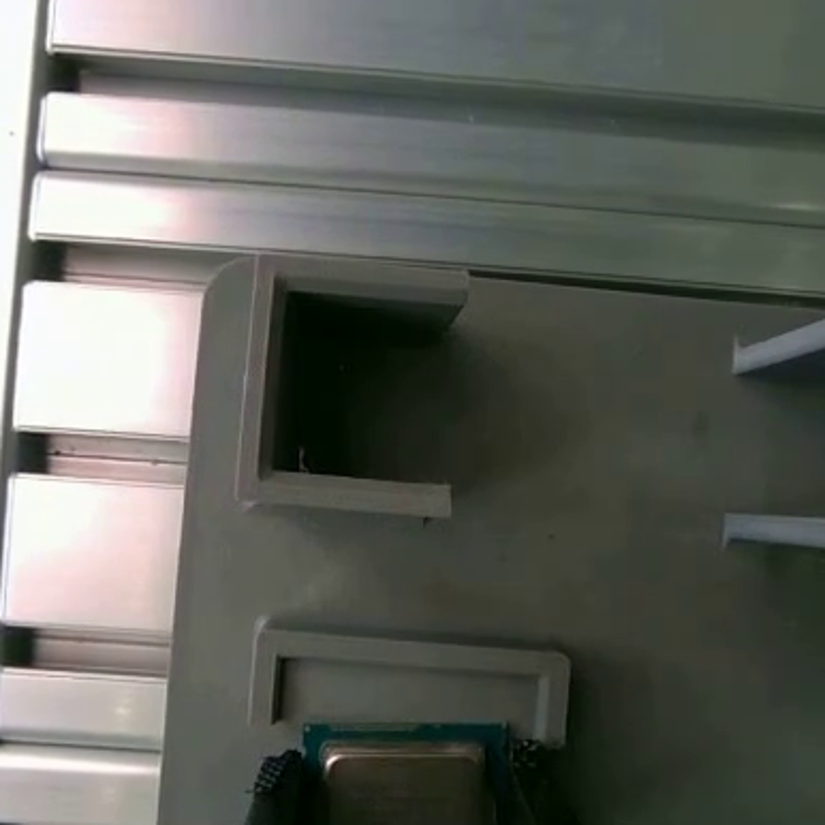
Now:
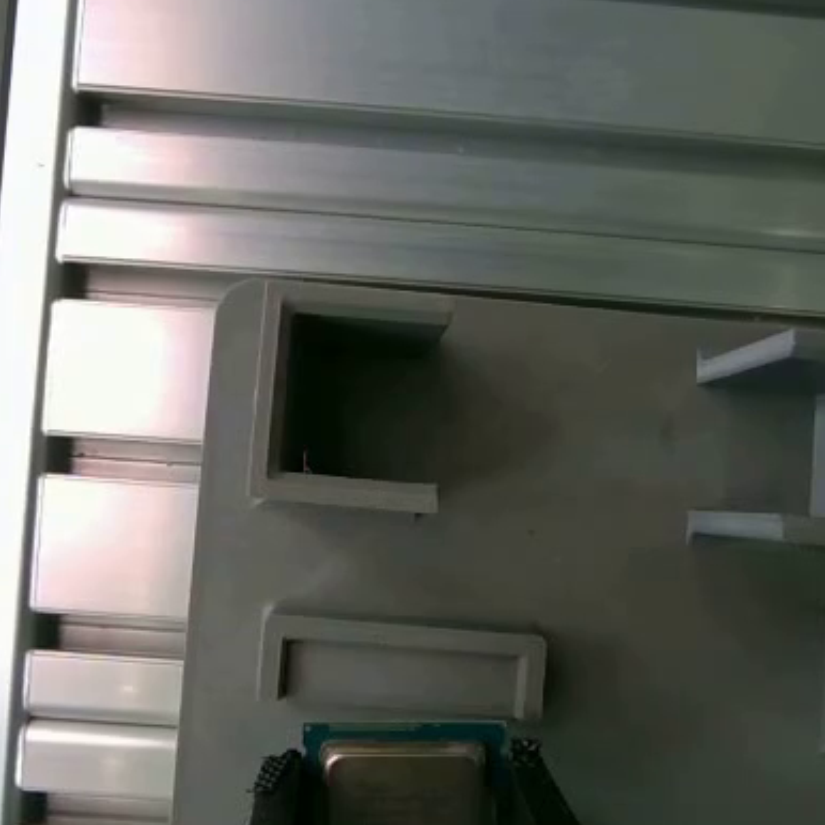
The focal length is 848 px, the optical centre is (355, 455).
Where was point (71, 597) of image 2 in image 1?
[45, 608]
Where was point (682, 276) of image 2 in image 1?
[716, 257]
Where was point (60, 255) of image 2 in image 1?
[33, 232]
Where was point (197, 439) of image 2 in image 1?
[183, 435]
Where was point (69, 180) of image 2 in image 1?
[43, 151]
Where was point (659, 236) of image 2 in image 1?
[690, 212]
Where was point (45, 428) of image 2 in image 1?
[17, 423]
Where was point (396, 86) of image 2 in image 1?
[402, 48]
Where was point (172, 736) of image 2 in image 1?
[154, 761]
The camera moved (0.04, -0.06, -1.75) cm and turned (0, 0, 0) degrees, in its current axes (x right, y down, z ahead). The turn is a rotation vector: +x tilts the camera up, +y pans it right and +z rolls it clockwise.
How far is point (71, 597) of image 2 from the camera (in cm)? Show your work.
Match in image 1: (45, 608)
Lens distortion: small
Without the rotation = (45, 608) rotated by (0, 0, 0) degrees = (45, 608)
Disparity in x = 45 - 71 = -26 px
Pixels from centre = 45 - 355 = -310 px
Depth = (focal length * move right - pixels from centre * move ahead) / disparity = (848 * 0.04 - (-310) * (-1.75)) / (-26) = (33.92 - 542.5) / (-26) = -508.58 / (-26) = 19.6 cm
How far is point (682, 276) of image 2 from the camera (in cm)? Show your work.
Match in image 1: (716, 257)
Lens distortion: small
Without the rotation = (716, 257) rotated by (0, 0, 0) degrees = (716, 257)
Disparity in x = 716 - 682 = 34 px
Pixels from centre = 716 - 355 = 361 px
Depth = (focal length * move right - pixels from centre * move ahead) / disparity = (848 * 0.04 - 361 * (-1.75)) / 34 = (33.92 - (-631.75)) / 34 = 665.67 / 34 = 19.6 cm
